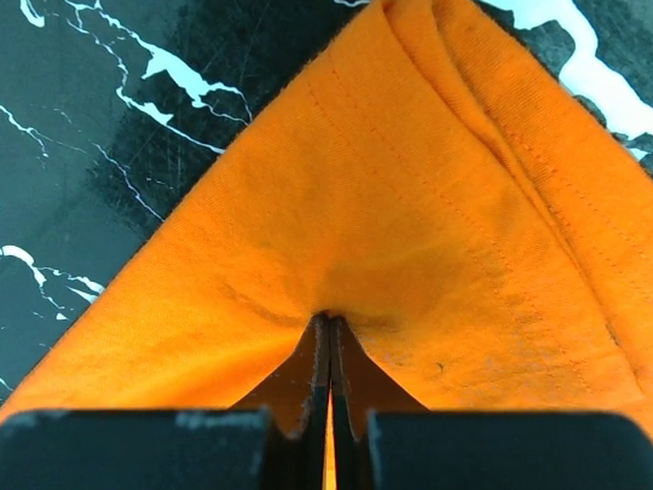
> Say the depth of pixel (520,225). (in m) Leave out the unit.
0.110
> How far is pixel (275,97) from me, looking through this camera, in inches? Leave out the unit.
4.4
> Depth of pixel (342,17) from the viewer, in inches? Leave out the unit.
3.9
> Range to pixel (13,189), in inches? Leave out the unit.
5.5
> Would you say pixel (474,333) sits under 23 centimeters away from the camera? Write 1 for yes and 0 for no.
1
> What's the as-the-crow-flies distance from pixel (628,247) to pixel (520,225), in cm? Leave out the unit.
2.7
